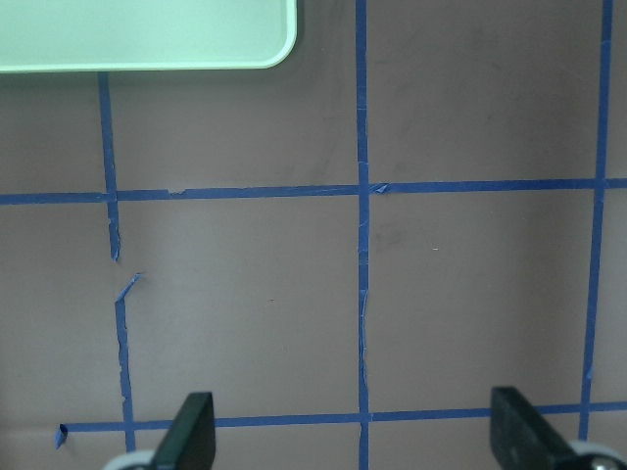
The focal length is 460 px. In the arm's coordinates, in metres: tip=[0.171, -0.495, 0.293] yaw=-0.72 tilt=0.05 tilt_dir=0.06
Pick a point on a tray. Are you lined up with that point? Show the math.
Tray: pixel (46, 34)
Going straight down, the gripper lands at: (319, 275)
Offset right in the picture: about -0.244 m
Offset up in the picture: about 0.231 m
Picture right, in the arm's axes = (cos(yaw), sin(yaw)) = (cos(-0.72), sin(-0.72)) = (0.752, -0.659)
Picture up, in the arm's axes = (-sin(yaw), cos(yaw)) = (0.659, 0.752)
Move = offset right * picture right + offset up * picture up = -0.244 * (0.752, -0.659) + 0.231 * (0.659, 0.752) = (-0.031, 0.335) m
Target = tip + move = (0.171, -0.495) + (-0.031, 0.335) = (0.140, -0.160) m
Length of the move = sqrt((-0.031)^2 + 0.335^2) = 0.336 m
Lined up (within 0.02 m)? 0.336 >= 0.02, so no
